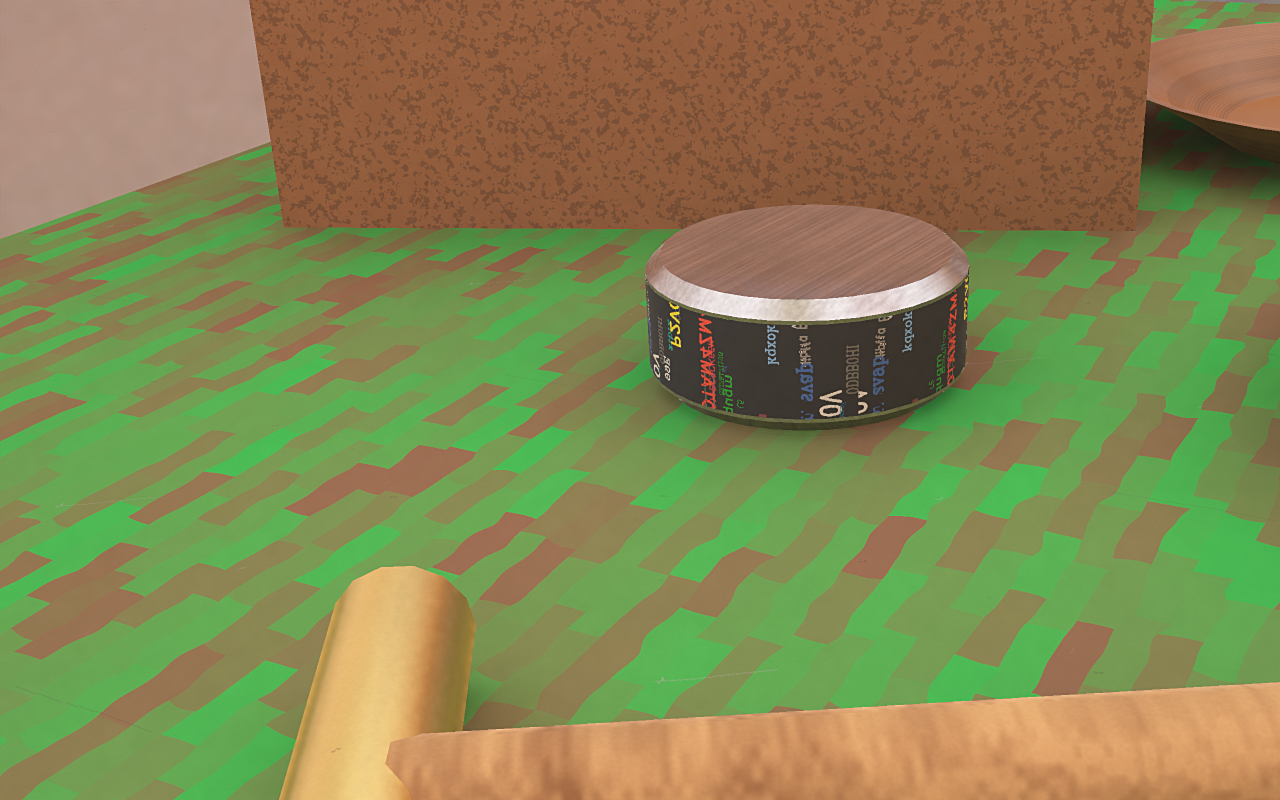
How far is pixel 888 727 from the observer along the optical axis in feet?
0.78

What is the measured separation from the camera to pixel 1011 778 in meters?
0.23

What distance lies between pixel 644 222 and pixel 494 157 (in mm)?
57

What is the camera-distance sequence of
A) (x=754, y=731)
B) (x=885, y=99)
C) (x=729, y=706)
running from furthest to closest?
(x=885, y=99), (x=729, y=706), (x=754, y=731)

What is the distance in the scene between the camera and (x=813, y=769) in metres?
0.23

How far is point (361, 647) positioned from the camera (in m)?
0.26

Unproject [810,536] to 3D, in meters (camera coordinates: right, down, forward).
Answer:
(0.037, 0.030, 0.342)

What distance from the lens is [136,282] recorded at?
524 millimetres

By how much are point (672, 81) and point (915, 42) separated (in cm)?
8.1

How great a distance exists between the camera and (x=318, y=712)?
25.0 cm

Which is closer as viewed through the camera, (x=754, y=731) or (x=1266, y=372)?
(x=754, y=731)

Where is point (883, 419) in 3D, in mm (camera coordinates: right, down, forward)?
(61, 5, 393)

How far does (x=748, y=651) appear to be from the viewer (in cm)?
30.3

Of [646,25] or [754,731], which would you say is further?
[646,25]

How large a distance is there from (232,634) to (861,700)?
0.13 meters

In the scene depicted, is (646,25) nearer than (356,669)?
No

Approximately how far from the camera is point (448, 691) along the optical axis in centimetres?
26.1

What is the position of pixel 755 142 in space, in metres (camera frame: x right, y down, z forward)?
(0.039, -0.087, 0.528)

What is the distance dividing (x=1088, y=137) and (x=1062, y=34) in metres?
0.04

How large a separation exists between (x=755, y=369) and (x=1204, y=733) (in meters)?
0.17

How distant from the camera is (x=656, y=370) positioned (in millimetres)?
413

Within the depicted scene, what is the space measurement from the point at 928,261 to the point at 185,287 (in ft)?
0.83

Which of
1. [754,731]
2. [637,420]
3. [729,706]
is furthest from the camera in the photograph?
[637,420]
